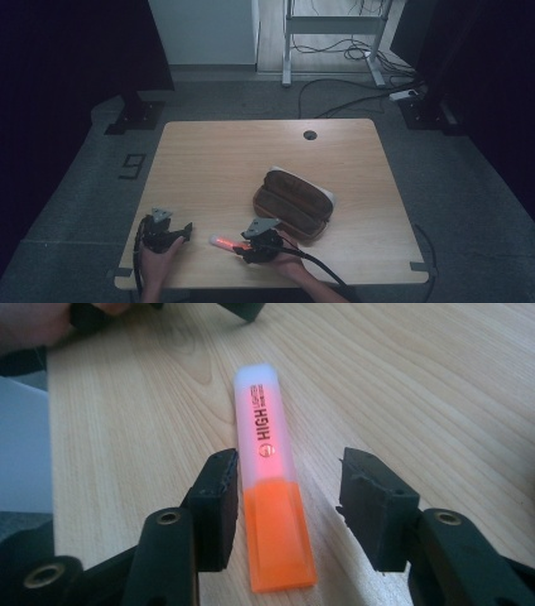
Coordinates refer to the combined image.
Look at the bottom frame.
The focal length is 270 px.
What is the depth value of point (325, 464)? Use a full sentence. Point (325, 464) lies at roughly 134 mm from the camera.
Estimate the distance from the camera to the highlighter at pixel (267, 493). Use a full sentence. The camera depth at the highlighter at pixel (267, 493) is 113 mm.
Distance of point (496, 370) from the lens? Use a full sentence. The estimated depth of point (496, 370) from the camera is 158 mm.
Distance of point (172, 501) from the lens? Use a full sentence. Measured from the camera, point (172, 501) is 131 mm away.
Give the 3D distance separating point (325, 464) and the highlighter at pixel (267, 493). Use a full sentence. The direct distance between point (325, 464) and the highlighter at pixel (267, 493) works out to 37 mm.
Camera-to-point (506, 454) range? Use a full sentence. The camera is separated from point (506, 454) by 128 mm.
